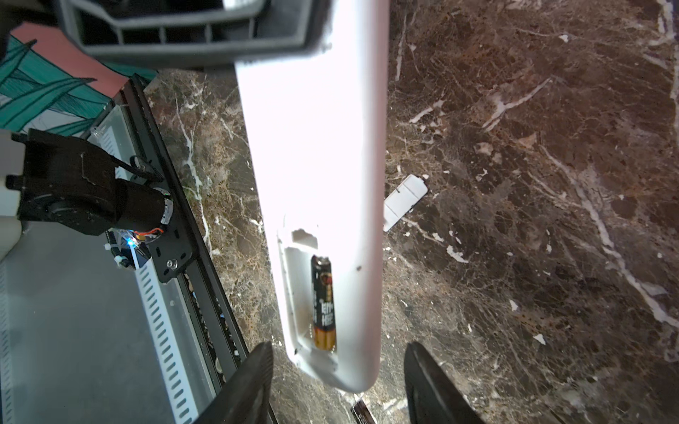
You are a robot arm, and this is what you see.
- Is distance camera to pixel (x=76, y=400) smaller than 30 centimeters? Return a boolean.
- False
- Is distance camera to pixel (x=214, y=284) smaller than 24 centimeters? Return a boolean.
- False
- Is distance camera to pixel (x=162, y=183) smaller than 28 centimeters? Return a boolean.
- False
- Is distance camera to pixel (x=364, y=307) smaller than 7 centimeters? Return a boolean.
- False
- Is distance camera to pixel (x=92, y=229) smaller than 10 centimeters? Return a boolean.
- False
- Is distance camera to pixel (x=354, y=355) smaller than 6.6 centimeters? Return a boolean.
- False
